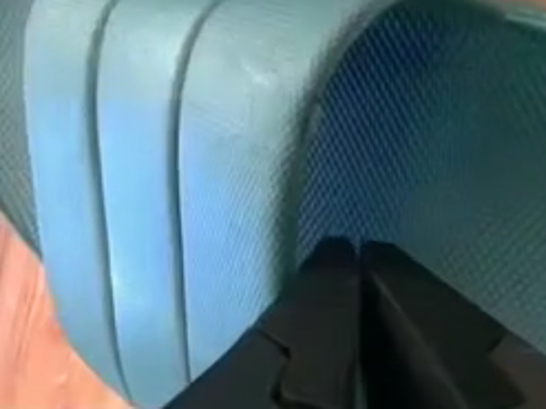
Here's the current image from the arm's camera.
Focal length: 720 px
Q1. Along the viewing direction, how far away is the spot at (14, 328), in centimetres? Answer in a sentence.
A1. The depth of the spot at (14, 328) is 26.8 centimetres.

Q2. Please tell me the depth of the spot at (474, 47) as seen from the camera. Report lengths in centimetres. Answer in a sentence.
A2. The range from the camera to the spot at (474, 47) is 13.1 centimetres.

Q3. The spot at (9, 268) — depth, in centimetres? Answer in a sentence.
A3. The spot at (9, 268) appears at a camera distance of 25.8 centimetres.

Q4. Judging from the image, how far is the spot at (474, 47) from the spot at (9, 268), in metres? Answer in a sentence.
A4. The spot at (474, 47) and the spot at (9, 268) sit about 0.189 metres from each other.

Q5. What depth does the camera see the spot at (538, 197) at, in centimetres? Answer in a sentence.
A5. The spot at (538, 197) sits 13.8 centimetres from the camera.

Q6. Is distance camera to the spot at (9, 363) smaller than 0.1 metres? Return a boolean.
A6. false

